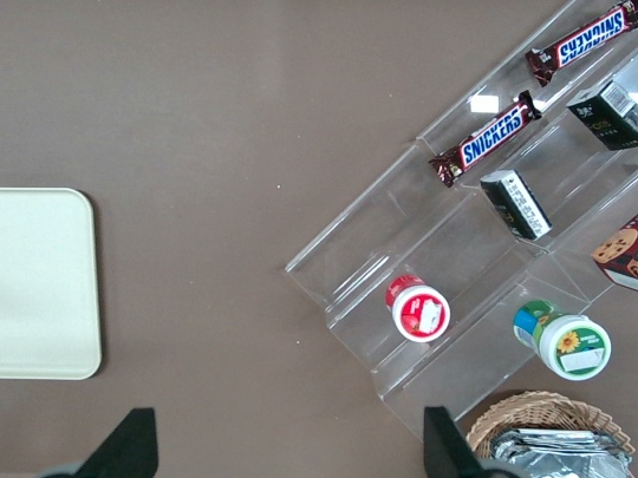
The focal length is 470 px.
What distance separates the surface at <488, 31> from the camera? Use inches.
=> 23 in
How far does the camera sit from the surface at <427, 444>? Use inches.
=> 5 in
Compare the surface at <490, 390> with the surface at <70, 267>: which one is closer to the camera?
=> The surface at <490, 390>
